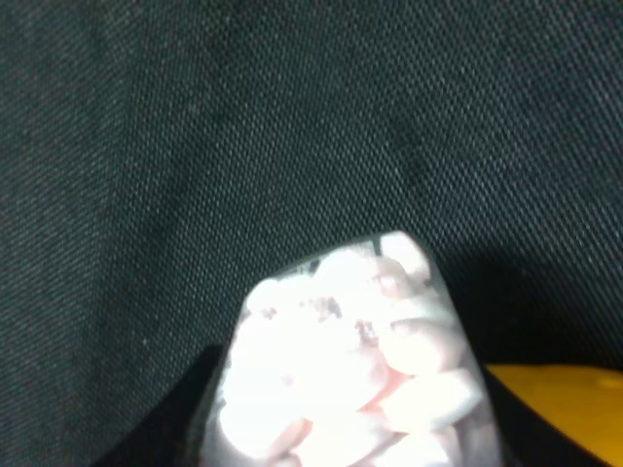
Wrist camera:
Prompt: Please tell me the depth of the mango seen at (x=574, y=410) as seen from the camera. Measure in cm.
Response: Close to 14.5 cm.

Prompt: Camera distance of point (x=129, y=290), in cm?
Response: Depth: 19.9 cm.

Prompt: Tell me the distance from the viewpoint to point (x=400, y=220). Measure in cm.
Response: Close to 17.7 cm.

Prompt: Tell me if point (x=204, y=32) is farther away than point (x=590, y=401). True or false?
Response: True

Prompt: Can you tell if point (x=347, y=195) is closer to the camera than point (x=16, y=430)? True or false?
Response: True

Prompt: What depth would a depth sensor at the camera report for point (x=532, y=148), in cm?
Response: It's roughly 16.5 cm from the lens.

